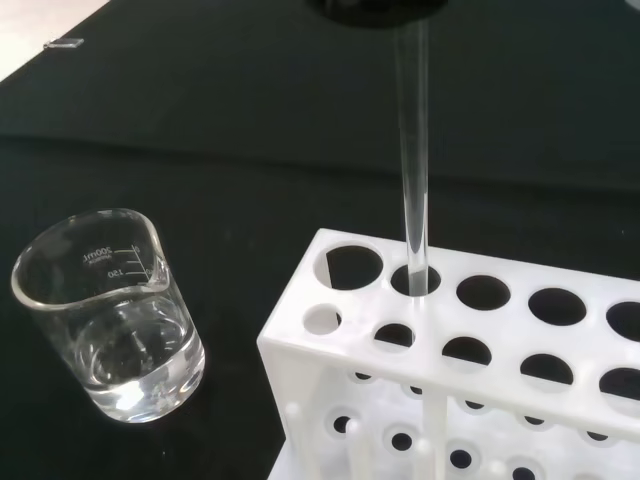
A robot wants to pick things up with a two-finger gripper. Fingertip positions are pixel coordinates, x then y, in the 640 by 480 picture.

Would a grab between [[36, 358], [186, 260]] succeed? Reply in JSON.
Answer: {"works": true}

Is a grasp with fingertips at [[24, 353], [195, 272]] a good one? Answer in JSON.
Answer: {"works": true}

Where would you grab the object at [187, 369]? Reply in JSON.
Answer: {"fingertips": [[16, 341], [188, 255]]}

